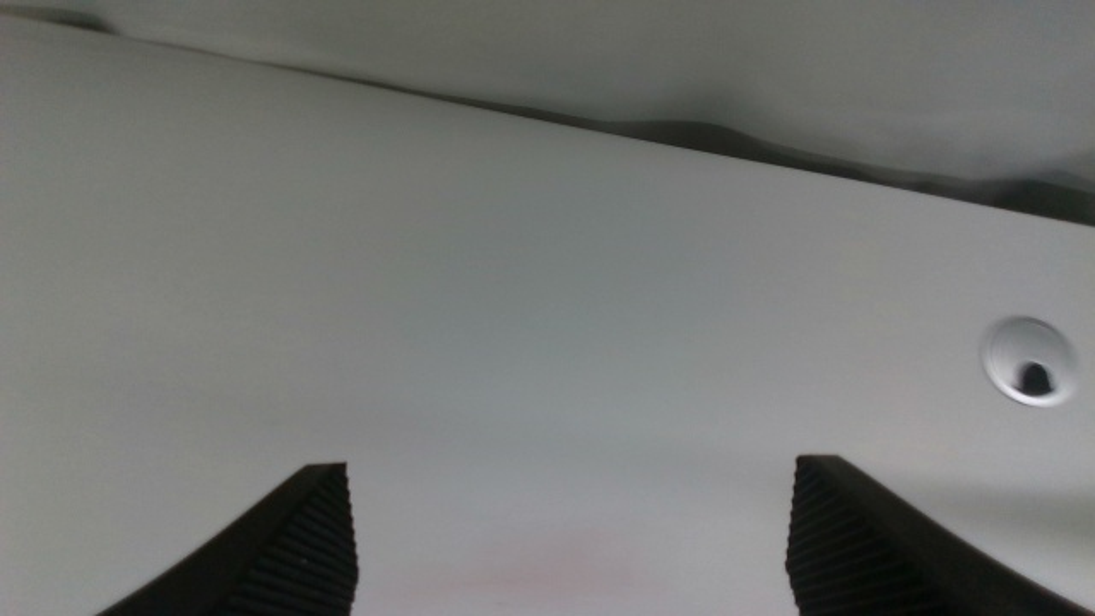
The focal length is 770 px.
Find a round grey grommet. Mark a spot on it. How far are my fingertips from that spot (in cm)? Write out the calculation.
Where the fingertips would meet: at (583, 520), depth: about 11.9 cm
Round grey grommet: at (1029, 356), depth: about 46.4 cm
Ahead = object depth - fingertip depth = 46.4 - 11.9 = 34.5 cm
Right of the fingertips: about 28.7 cm
Down from the fingertips: about -0.5 cm
Distance = sqrt(ahead^2 + right^2 + down^2) = sqrt(34.5^2 + 28.7^2 + (-0.5)^2) = 44.9 cm
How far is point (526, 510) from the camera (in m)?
0.41
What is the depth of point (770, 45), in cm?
42.5
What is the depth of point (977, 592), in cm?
7.8
